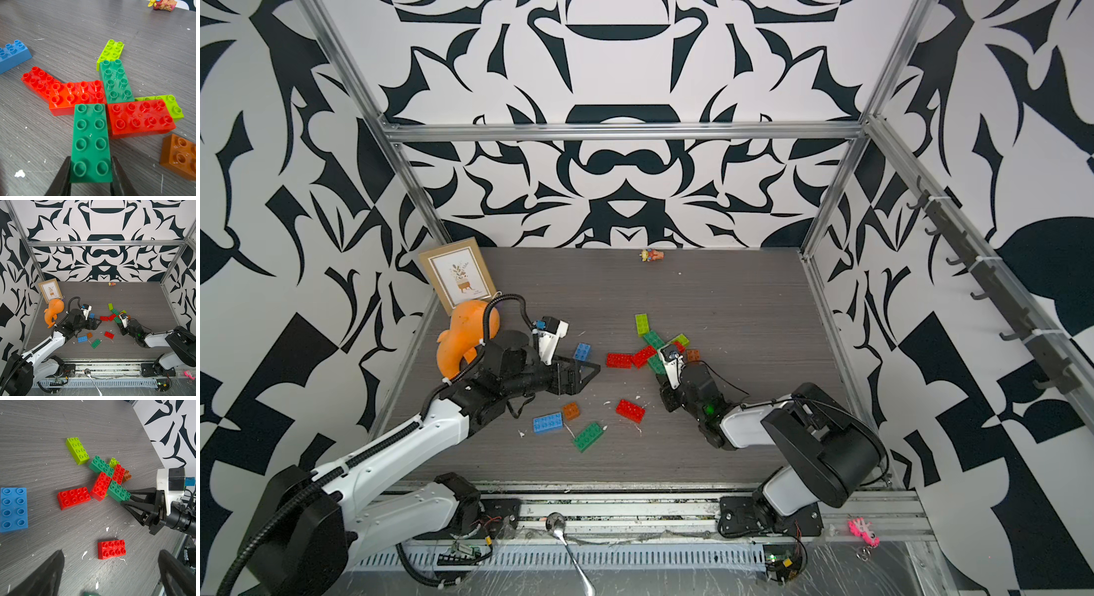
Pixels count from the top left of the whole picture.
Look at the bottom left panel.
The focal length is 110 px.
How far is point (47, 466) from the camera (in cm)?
24.2
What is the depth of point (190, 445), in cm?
58.9
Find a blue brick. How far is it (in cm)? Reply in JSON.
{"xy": [13, 509], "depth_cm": 16.8}
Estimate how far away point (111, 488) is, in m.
0.278
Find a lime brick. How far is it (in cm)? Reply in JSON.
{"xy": [77, 450], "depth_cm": 28.2}
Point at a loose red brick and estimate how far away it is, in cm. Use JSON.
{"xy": [111, 549], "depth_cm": 24.2}
